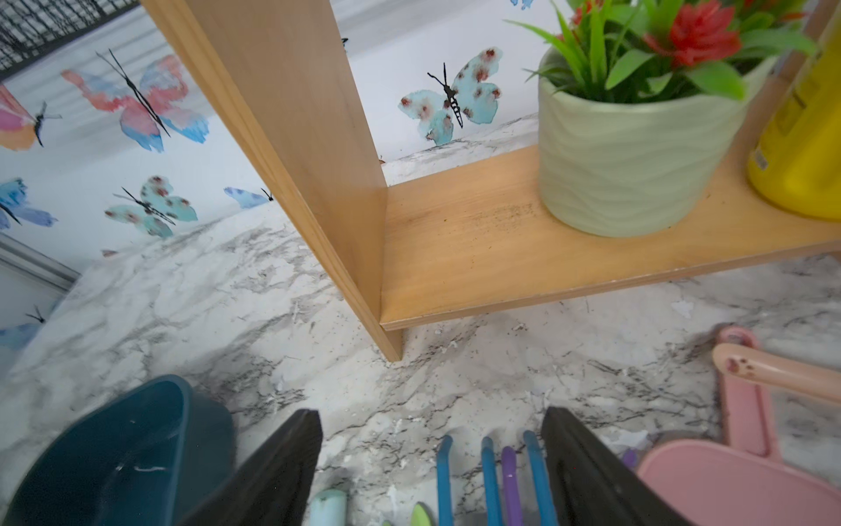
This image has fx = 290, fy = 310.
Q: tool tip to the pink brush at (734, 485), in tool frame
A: 180 mm to the right; 96 mm down; 37 mm forward
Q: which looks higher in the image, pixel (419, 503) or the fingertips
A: the fingertips
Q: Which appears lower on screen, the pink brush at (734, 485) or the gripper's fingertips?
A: the pink brush at (734, 485)
